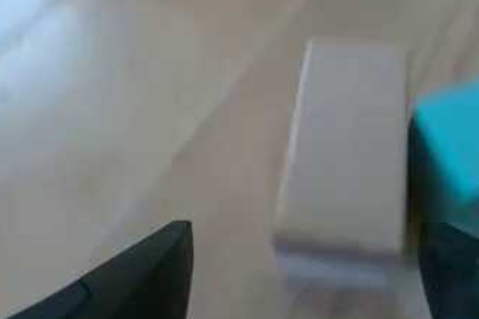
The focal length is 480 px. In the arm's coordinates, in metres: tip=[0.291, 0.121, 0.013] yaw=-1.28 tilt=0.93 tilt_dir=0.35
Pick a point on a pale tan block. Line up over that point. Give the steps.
Pale tan block: pixel (346, 158)
Spot straight below the gripper: (312, 244)
Offset right in the image ≈ 0.010 m
Offset up in the image ≈ 0.020 m
Image right, in the arm's axes = (cos(yaw), sin(yaw)) = (cos(-1.28), sin(-1.28)) = (0.287, -0.958)
Image up, in the arm's axes = (-sin(yaw), cos(yaw)) = (0.958, 0.287)
Move = offset right × image right + offset up × image up = 0.010 × (0.287, -0.958) + 0.020 × (0.958, 0.287) = (0.022, -0.004) m
New position = tip + move = (0.291, 0.121) + (0.022, -0.004) = (0.313, 0.117) m
Length of the move = √(0.022² + (-0.004)²) = 0.022 m
Lined up before moving (within 0.02 m)? 0.022 ≥ 0.02, so no
